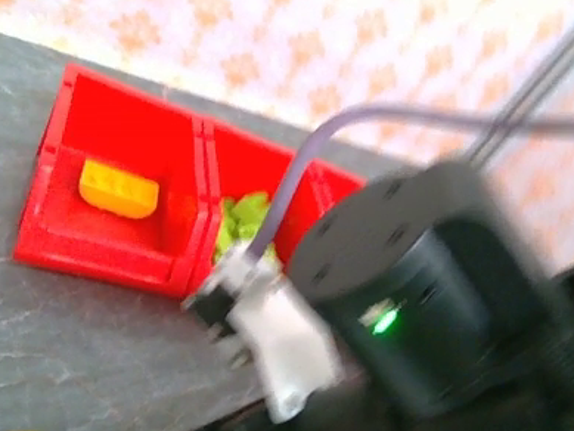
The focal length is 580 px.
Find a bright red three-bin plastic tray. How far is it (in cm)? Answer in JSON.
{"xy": [201, 161], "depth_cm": 48.4}
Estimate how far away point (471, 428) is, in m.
0.197
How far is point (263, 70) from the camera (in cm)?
77.5
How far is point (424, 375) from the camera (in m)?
0.177
